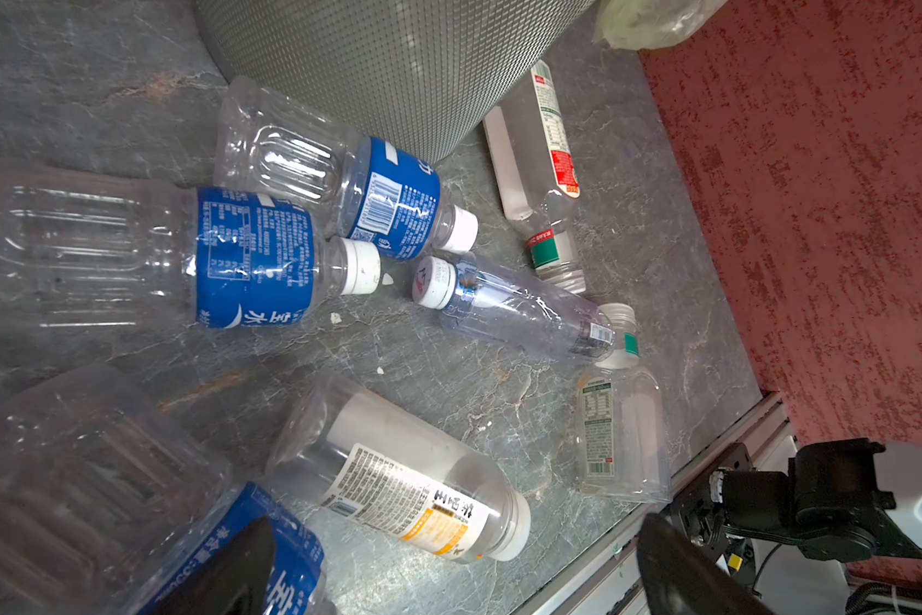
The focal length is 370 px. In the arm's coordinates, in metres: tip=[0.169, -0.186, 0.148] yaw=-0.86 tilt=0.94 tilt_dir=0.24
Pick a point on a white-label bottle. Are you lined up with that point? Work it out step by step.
White-label bottle: at (358, 457)
Where the gripper would land if lowered vertically: (338, 506)
Gap right in the image ≈ 0.003 m
Gap up in the image ≈ 0.021 m
Image right, in the arm's axes = (cos(yaw), sin(yaw)) = (cos(-0.86), sin(-0.86)) = (0.652, -0.758)
Image up, in the arm's axes = (-sin(yaw), cos(yaw)) = (0.758, 0.652)
Move = gap right · image right + gap up · image up = 0.003 · (0.652, -0.758) + 0.021 · (0.758, 0.652) = (0.018, 0.011) m
Goal = tip + move = (0.169, -0.186) + (0.018, 0.011) = (0.187, -0.175) m
Length of the move = √(0.018² + 0.011²) = 0.021 m
Lined up (within 0.02 m)? 0.021 ≥ 0.02, so no
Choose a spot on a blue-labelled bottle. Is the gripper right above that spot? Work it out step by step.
Blue-labelled bottle: at (293, 154)
Where the gripper would land if lowered vertically: (338, 506)
Gap right in the image ≈ -0.045 m
Gap up in the image ≈ 0.158 m
Image right, in the arm's axes = (cos(yaw), sin(yaw)) = (cos(-0.86), sin(-0.86)) = (0.652, -0.758)
Image up, in the arm's axes = (-sin(yaw), cos(yaw)) = (0.758, 0.652)
Move = gap right · image right + gap up · image up = -0.045 · (0.652, -0.758) + 0.158 · (0.758, 0.652) = (0.090, 0.137) m
Goal = tip + move = (0.169, -0.186) + (0.090, 0.137) = (0.259, -0.049) m
Length of the move = √(0.090² + 0.137²) = 0.164 m
Lined up (within 0.02 m)? 0.164 ≥ 0.02, so no
